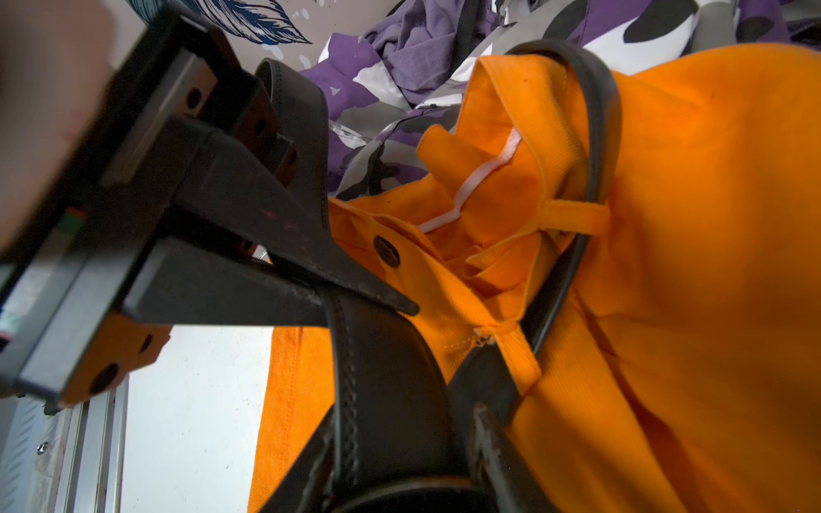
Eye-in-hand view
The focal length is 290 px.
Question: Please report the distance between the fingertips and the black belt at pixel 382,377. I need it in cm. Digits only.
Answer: 2.7

